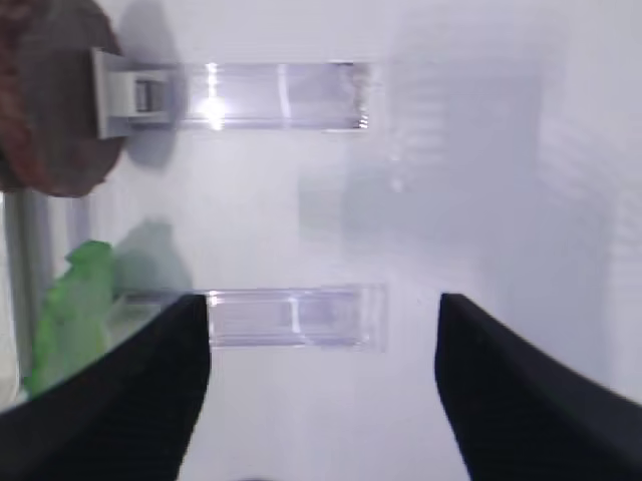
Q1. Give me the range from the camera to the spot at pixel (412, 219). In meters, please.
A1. About 0.272 m.

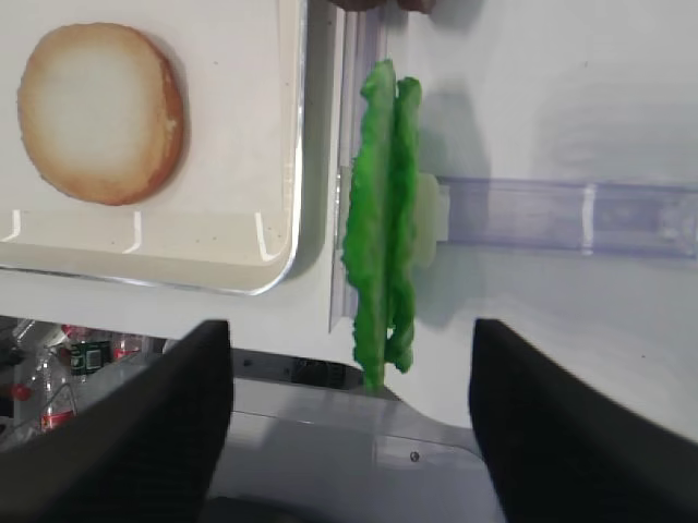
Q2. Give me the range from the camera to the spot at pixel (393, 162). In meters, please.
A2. About 0.176 m.

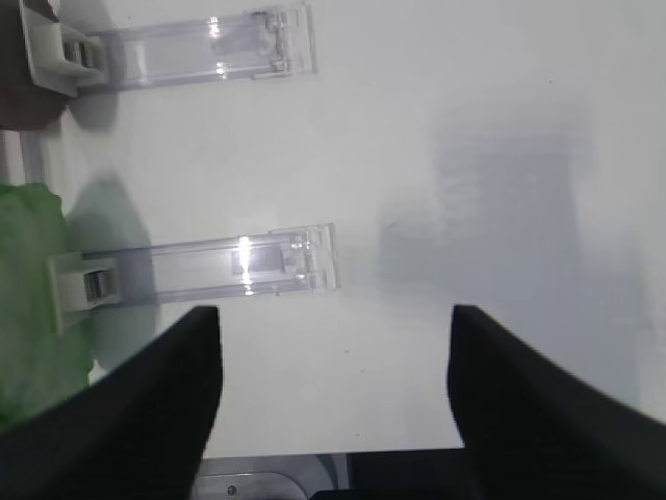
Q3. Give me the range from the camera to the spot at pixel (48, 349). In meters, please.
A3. About 0.248 m.

